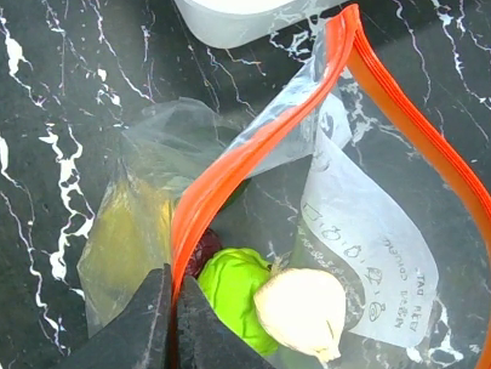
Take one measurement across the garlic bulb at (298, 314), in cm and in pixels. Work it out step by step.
Physical size ≈ 4.3 cm
Edges: (293, 349), (305, 268)
Size in pixels = √((305 - 293)² + (349 - 268)²) = 82 px
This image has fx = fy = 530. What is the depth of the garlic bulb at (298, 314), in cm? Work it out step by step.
Distance = focal length · physical size / size in pixels = 530 · 4.3 / 82 = 27.8 cm
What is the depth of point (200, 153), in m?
0.385
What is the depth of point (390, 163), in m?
0.396
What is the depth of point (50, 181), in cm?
39.2
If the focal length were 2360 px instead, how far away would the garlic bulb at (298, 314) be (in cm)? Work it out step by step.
Distance = focal length · physical size / size in pixels = 2360 · 4.3 / 82 = 123.8 cm
